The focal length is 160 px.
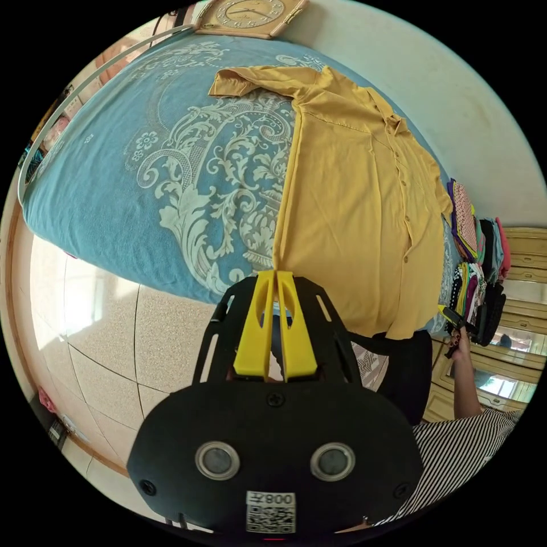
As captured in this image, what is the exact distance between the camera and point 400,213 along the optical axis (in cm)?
34.3

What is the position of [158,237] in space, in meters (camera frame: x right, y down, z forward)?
(-0.167, -0.059, 0.188)

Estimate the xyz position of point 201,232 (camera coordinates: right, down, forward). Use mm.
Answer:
(-102, -65, 206)

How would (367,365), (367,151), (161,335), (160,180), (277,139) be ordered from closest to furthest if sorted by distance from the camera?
(160,180), (277,139), (367,151), (161,335), (367,365)

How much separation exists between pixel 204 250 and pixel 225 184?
0.10m

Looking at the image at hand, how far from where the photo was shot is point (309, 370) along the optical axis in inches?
2.40

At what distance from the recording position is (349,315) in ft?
0.95

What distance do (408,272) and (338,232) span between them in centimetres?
28.0

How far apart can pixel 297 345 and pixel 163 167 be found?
297 mm

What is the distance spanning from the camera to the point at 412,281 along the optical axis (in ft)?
1.20

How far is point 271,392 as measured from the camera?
0.05 m

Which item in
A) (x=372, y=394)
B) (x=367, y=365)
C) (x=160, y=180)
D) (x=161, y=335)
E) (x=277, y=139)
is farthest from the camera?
(x=367, y=365)

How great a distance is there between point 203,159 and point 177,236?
129 mm

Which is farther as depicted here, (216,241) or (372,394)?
(216,241)

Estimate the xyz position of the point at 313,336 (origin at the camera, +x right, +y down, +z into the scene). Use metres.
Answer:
(0.019, 0.028, 0.075)

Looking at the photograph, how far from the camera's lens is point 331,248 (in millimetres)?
267

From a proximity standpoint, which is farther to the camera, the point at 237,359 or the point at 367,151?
the point at 367,151

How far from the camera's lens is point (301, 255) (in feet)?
0.82

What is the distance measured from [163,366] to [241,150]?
1.17m

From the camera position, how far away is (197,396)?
4.6 cm

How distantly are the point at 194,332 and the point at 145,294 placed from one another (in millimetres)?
356

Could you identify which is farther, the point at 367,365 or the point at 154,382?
the point at 367,365

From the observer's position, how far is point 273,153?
0.757 ft
